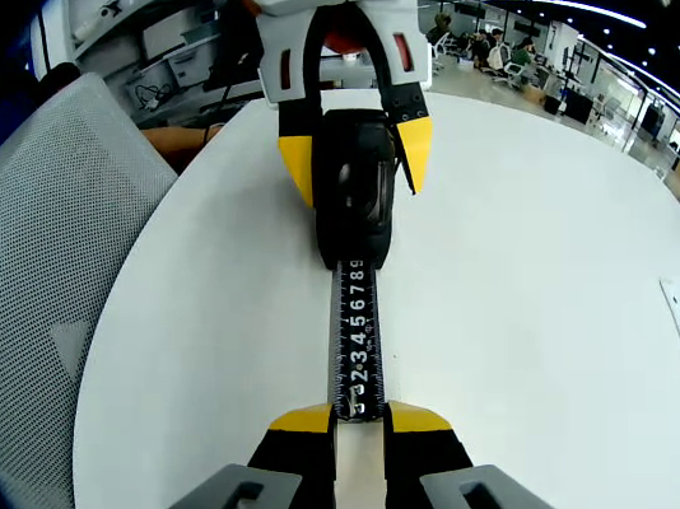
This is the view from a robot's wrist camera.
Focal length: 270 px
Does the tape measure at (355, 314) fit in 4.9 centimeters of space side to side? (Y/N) Y
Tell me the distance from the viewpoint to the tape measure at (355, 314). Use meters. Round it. 0.14 meters
